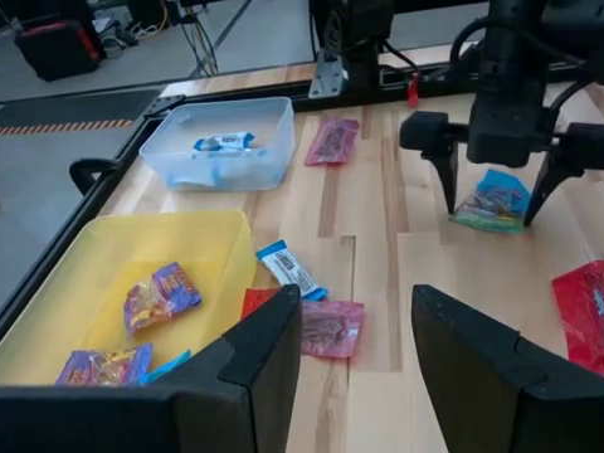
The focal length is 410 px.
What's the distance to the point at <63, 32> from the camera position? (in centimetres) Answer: 351.0 cm.
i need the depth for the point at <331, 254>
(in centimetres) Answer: 42.7 cm.
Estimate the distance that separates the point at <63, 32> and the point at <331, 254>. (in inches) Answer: 159.6 in.
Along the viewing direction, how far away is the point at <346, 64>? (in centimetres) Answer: 61.3 cm.
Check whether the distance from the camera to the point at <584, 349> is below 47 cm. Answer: Yep.
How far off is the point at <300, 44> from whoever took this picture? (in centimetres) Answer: 315.2 cm.
